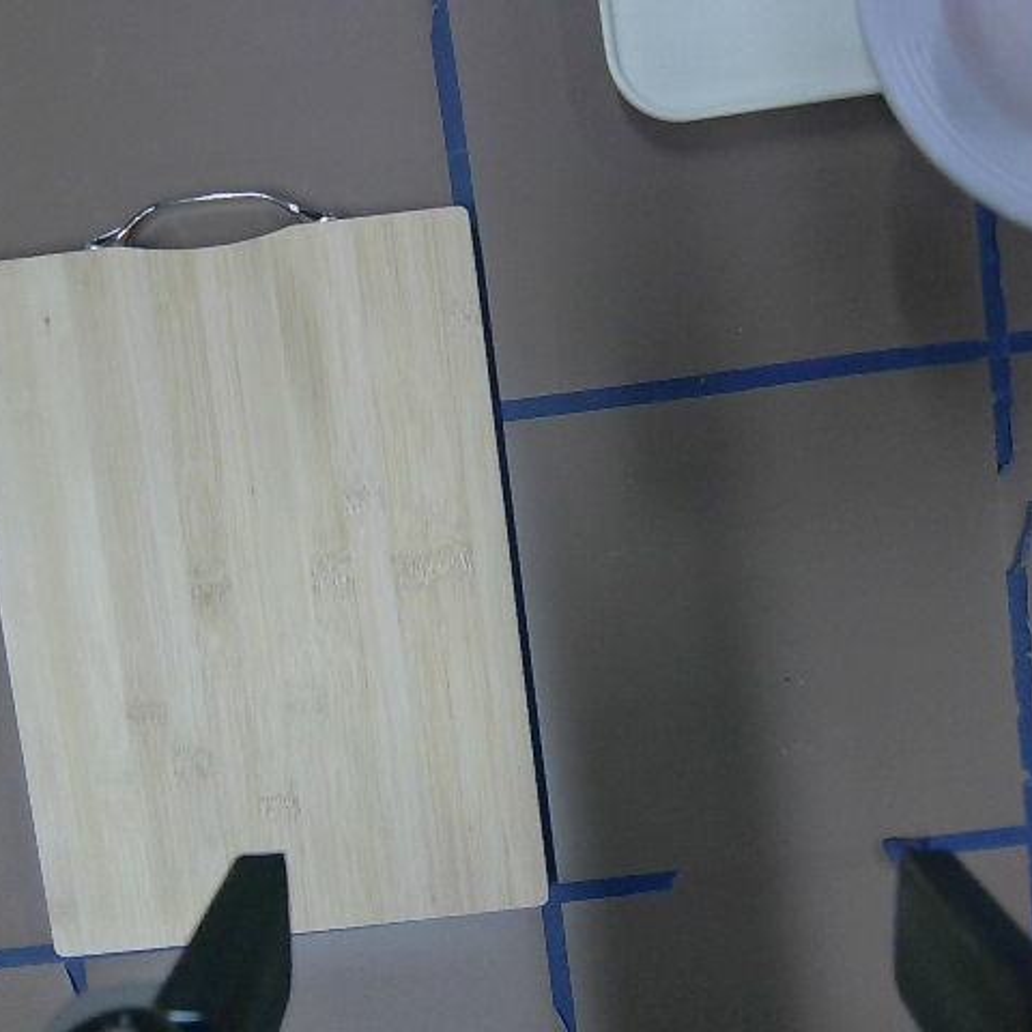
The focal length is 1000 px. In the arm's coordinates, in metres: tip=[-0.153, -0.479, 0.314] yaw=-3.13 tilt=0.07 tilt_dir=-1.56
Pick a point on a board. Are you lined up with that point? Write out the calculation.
Board: at (239, 467)
Spot straight below the gripper: (538, 612)
Gap right in the image ≈ -0.138 m
Gap up in the image ≈ 0.072 m
Image right, in the arm's axes = (cos(yaw), sin(yaw)) = (cos(-3.13), sin(-3.13)) = (-1.000, -0.012)
Image up, in the arm's axes = (-sin(yaw), cos(yaw)) = (0.012, -1.000)
Move = gap right · image right + gap up · image up = -0.138 · (-1.000, -0.012) + 0.072 · (0.012, -1.000) = (0.139, -0.070) m
Target = tip + move = (-0.153, -0.479) + (0.139, -0.070) = (-0.014, -0.549) m
Length of the move = √(0.139² + (-0.070)²) = 0.156 m
Lined up (within 0.02 m)? 0.156 ≥ 0.02, so no
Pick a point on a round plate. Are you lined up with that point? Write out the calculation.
Round plate: at (977, 91)
Spot straight below the gripper: (538, 612)
Gap right in the image ≈ 0.153 m
Gap up in the image ≈ 0.196 m
Image right, in the arm's axes = (cos(yaw), sin(yaw)) = (cos(-3.13), sin(-3.13)) = (-1.000, -0.012)
Image up, in the arm's axes = (-sin(yaw), cos(yaw)) = (0.012, -1.000)
Move = gap right · image right + gap up · image up = 0.153 · (-1.000, -0.012) + 0.196 · (0.012, -1.000) = (-0.151, -0.198) m
Target = tip + move = (-0.153, -0.479) + (-0.151, -0.198) = (-0.304, -0.677) m
Length of the move = √((-0.151)² + (-0.198)²) = 0.249 m
Lined up (within 0.02 m)? 0.249 ≥ 0.02, so no
